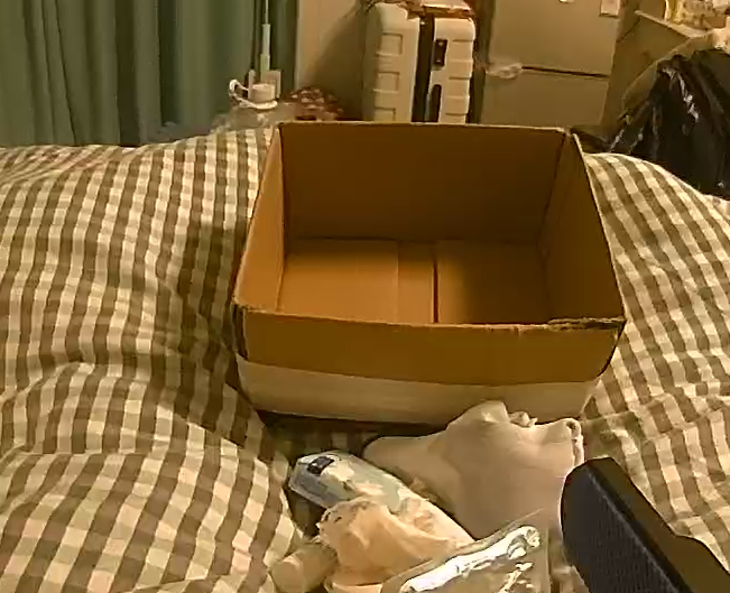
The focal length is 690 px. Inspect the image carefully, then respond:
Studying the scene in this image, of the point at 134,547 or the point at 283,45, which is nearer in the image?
the point at 134,547

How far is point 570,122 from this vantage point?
195.6 cm

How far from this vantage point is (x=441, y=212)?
0.530 meters

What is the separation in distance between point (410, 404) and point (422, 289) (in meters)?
0.140

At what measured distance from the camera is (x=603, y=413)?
0.433 metres

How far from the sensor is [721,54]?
118.6 cm

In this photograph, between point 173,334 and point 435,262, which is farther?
point 435,262

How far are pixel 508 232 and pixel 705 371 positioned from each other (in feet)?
0.632

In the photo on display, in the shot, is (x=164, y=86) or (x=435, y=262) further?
(x=164, y=86)

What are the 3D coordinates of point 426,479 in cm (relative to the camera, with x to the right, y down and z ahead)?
(3.5, 10.0, 37.1)

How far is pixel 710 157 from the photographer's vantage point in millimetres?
1217

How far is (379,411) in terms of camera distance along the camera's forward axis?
0.403m

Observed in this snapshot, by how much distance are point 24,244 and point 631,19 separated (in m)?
2.156

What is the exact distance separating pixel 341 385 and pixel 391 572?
0.129m

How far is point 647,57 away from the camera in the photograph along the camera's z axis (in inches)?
76.66

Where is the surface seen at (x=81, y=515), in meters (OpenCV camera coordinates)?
(-0.123, 0.098, 0.275)

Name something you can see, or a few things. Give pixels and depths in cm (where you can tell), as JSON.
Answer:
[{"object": "bed", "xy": [100, 284], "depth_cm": 45.1}, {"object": "small blue-and-white pack", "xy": [341, 480], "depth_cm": 35.4}, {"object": "clear crinkled packet", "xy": [470, 581]}, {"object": "grey-white cloth pouch", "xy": [487, 452], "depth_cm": 34.8}, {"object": "open cardboard box", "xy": [425, 362], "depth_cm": 37.1}]

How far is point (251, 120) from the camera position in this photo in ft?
5.451
